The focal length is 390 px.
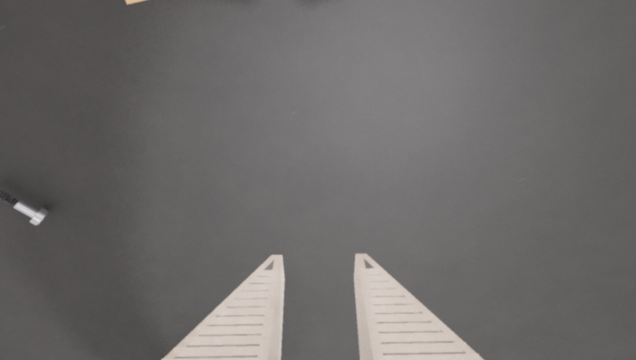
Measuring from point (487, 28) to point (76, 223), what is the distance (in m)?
0.370

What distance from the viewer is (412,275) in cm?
39.3

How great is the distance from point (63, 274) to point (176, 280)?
0.376 ft

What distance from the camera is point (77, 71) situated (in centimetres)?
26.6

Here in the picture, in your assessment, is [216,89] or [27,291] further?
[27,291]

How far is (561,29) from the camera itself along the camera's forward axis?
24.3 centimetres

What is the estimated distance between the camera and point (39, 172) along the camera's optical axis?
12.56 inches

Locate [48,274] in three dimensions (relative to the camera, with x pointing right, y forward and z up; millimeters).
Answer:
(-278, 401, -98)

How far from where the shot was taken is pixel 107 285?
0.410 metres

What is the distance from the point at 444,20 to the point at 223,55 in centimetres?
14.3

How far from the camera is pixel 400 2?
23.5 cm

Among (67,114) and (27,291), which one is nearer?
(67,114)

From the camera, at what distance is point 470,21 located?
241 millimetres

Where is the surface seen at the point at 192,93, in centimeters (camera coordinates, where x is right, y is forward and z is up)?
(-8.8, 27.4, 6.1)

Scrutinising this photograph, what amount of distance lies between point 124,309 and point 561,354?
0.528 m

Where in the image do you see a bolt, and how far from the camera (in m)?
(19, 205), 0.329 m

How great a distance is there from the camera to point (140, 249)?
37.5cm

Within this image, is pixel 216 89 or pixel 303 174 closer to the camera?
pixel 216 89
